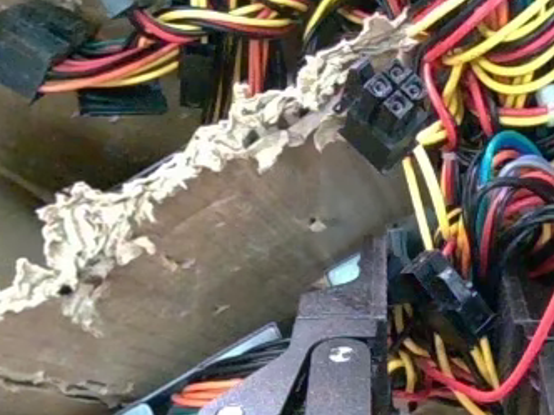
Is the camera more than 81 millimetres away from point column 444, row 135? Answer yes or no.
Yes
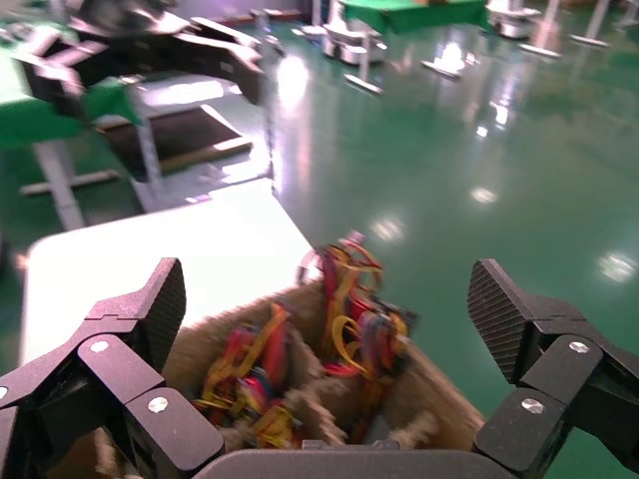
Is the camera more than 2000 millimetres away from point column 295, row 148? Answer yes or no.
Yes
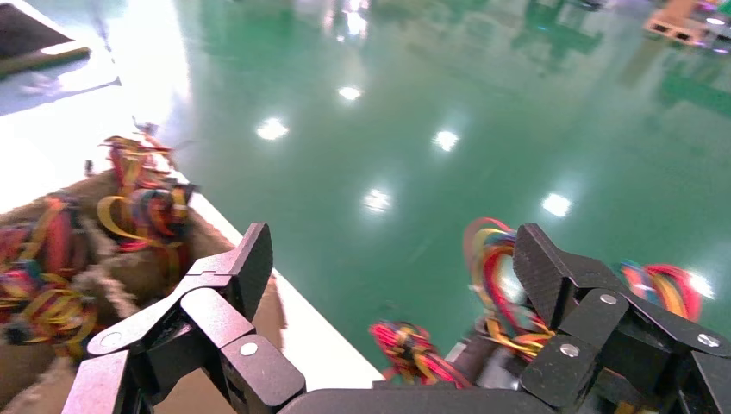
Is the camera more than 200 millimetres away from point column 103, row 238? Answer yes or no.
Yes
